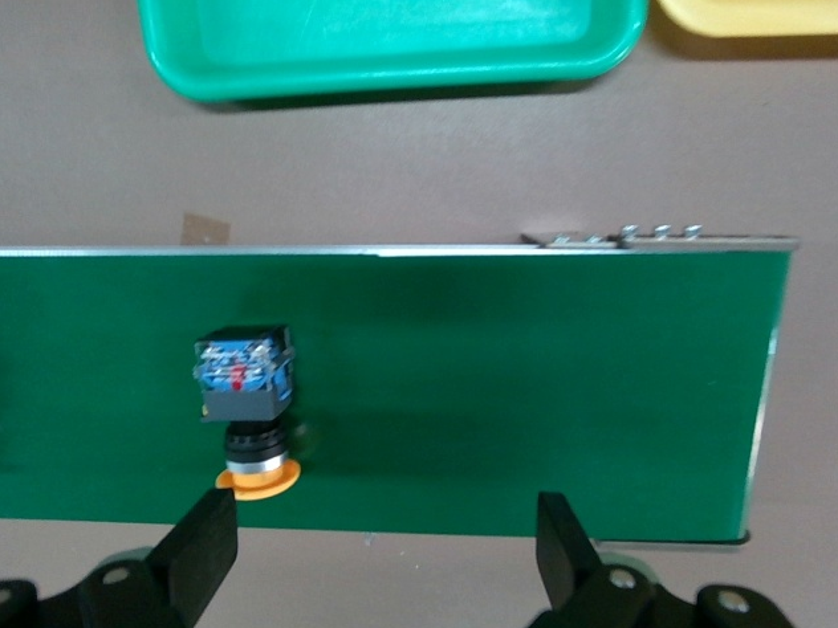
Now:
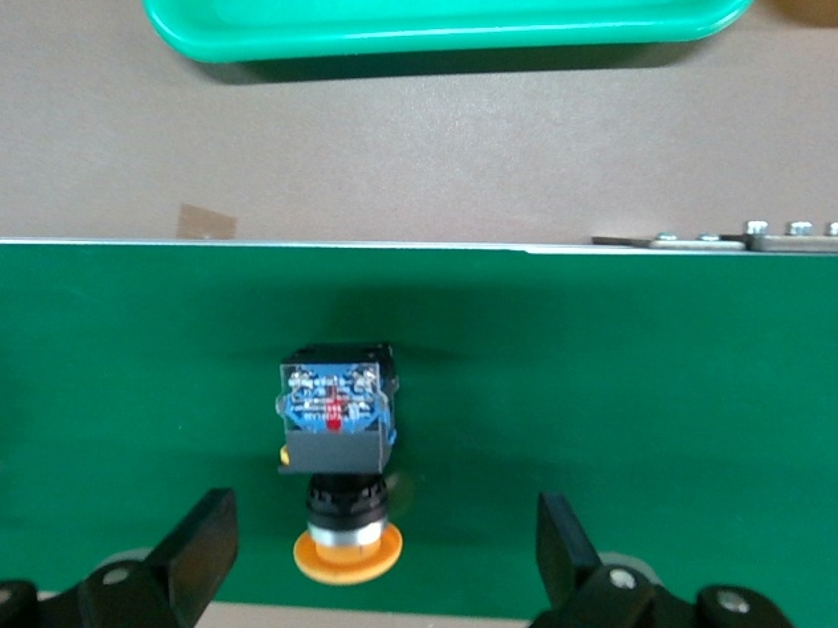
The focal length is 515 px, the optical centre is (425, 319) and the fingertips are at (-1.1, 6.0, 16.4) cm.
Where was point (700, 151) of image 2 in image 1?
[606, 162]
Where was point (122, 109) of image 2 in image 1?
[132, 136]
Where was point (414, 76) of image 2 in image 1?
[372, 104]
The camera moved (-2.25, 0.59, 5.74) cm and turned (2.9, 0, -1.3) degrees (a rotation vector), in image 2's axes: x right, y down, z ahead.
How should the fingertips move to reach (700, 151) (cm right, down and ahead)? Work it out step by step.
Match in image 1: (606, 162)
Lens distortion: small
Corrected for the turn = (606, 162) rotated by (-2.9, 0, 1.3) degrees = (607, 194)
Parallax in x = 607 − 700 = -93 px
Pixels from centre = 607 − 425 = 182 px
Depth = (focal length × move right − pixels from centre × move ahead) / parallax = (515 × (-2.25) − 182 × 5.74) / (-93) = (-1158.75 − 1044.68) / (-93) = -2203.43 / (-93) = 23.7 cm
Right of the camera ≈ 12.8 cm
Down from the camera ≈ -7.8 cm
From the fingertips = (right, down, depth) − fingertips = (12.8, -7.8, 23.7) − (-1.1, 6.0, 16.4) = (13.9, -13.8, 7.3) cm
Between the fingers? no
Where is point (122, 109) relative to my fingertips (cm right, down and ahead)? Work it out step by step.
Match in image 1: (132, 136)
Lens distortion: small
Corrected for the turn = (132, 136) rotated by (-2.9, 0, 1.3) degrees = (141, 158)
Parallax in y = 158 − 109 = 49 px
Pixels from centre = 158 − 319 = -161 px
Depth = (focal length × move down − pixels from centre × move ahead) / parallax = (515 × 0.59 − (-161) × 5.74) / 49 = (303.85 − (-924.14)) / 49 = 1227.99 / 49 = 25.1 cm
Right of the camera ≈ -14.9 cm
Down from the camera ≈ -10.4 cm
From the fingertips = (right, down, depth) − fingertips = (-14.9, -10.4, 25.1) − (-1.1, 6.0, 16.4) = (-13.8, -16.4, 8.7) cm
Between the fingers? no
